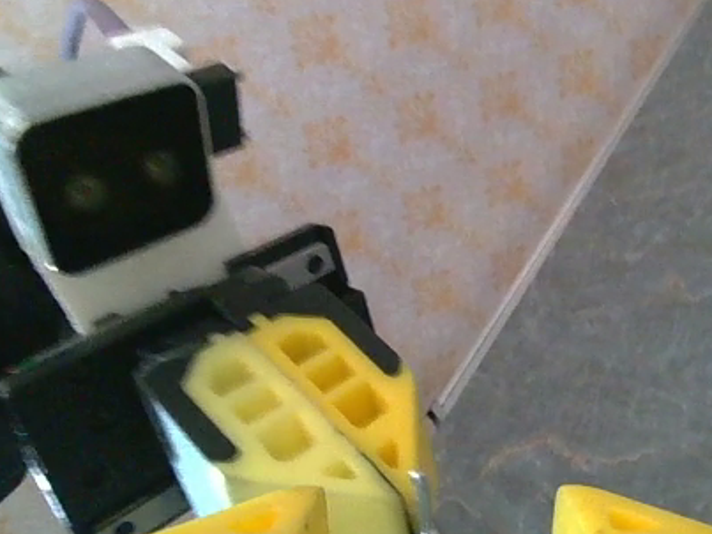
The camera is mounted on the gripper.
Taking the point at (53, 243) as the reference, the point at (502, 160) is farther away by 22 inches.
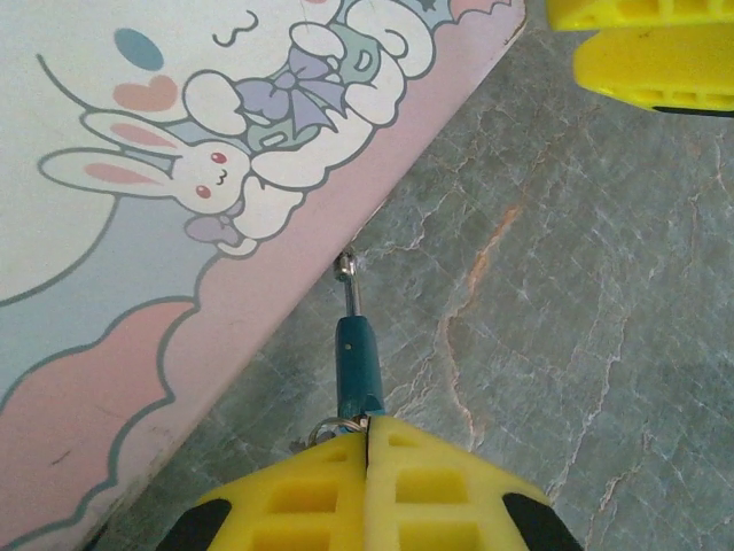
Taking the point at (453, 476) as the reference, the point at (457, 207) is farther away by 5 inches.
